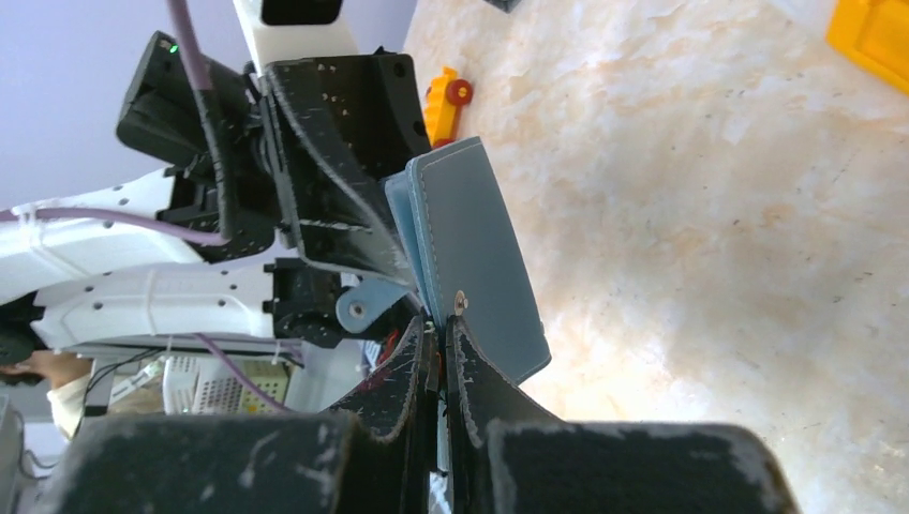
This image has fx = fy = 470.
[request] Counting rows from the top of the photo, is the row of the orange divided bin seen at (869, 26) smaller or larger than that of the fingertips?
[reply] smaller
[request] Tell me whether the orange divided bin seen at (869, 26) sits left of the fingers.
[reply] no
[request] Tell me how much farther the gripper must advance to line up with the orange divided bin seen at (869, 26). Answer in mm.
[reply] 102 millimetres
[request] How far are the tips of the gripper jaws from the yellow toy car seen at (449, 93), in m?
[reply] 0.40 metres
